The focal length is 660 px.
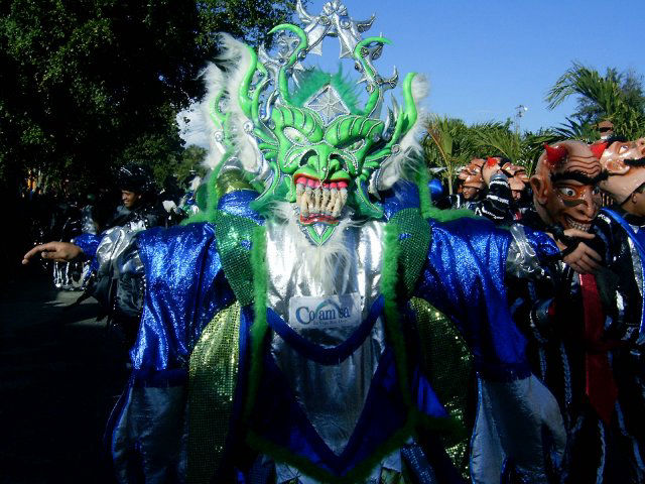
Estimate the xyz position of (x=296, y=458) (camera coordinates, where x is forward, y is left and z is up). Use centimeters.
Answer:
(231, 9, -76)

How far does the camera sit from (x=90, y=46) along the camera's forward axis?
11234 millimetres

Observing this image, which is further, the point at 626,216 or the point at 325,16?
the point at 626,216

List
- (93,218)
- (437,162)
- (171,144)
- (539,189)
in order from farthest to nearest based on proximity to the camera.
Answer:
(171,144)
(437,162)
(93,218)
(539,189)

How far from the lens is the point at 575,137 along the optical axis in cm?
824

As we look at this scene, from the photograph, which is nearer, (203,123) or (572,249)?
(572,249)

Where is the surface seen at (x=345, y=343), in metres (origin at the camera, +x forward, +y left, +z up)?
(2.29, -0.08, -0.35)

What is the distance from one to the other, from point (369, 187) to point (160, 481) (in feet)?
4.33

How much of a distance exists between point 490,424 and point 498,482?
210mm

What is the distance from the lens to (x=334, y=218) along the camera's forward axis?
2291mm

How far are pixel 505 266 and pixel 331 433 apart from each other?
87 centimetres

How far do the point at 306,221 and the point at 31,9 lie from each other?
1020 cm

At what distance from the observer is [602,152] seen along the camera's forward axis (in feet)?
10.6

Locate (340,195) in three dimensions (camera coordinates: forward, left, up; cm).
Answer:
(229, -6, 16)

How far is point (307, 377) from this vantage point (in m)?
2.32

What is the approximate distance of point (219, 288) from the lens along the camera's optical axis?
238cm

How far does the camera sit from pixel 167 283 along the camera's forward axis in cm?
233

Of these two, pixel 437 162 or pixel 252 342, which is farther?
pixel 437 162

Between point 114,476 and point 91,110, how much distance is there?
10.9m

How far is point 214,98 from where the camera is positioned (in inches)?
110

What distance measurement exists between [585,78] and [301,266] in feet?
26.6

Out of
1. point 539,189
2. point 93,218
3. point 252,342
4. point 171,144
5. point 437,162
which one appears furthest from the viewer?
point 171,144

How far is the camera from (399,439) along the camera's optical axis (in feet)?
7.72
